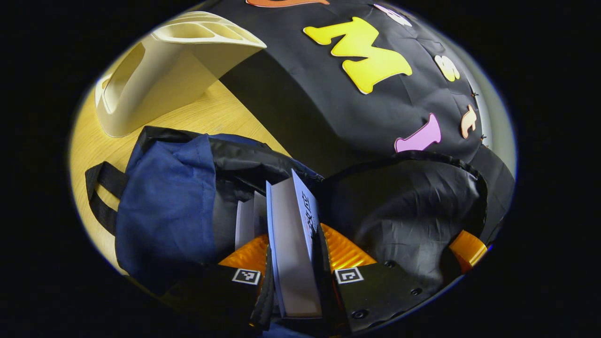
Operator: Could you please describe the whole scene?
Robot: A fisheye view shows an open dark blue and black fabric bag with books in and around it, resting on a light wooden surface. Behind it are a cream plastic object with openings and a black cloth or panel decorated with colourful letters. Orange gripper fingers with black-and-white square markers are visible near the bottom.
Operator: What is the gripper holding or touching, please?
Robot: A book with a blue cover
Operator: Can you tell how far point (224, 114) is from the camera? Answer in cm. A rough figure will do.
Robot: about 30 cm
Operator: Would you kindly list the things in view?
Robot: In view are a dark blue and black bag, books, a cream plastic object, a wooden surface, black material with colourful letters, and orange gripper fingers with square markers.
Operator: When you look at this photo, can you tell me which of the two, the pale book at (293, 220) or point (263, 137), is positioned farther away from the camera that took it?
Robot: point (263, 137)
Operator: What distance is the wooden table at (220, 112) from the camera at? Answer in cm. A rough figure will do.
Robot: about 28 cm
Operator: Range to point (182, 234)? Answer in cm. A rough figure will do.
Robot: about 11 cm
